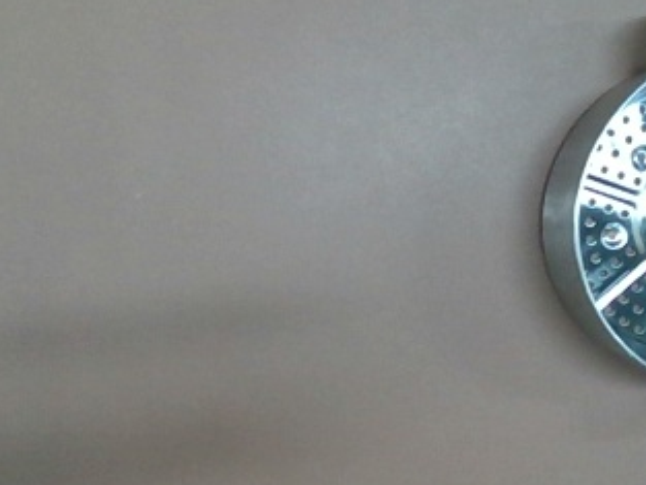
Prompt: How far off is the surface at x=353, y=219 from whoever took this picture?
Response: 60.6 cm

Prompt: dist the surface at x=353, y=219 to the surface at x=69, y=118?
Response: 22.3 cm

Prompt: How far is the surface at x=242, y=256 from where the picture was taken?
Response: 60.6 cm

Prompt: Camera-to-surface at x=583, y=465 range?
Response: 61.9 cm

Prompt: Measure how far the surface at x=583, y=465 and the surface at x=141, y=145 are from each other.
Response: 42.2 cm

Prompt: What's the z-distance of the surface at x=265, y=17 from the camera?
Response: 59.8 cm

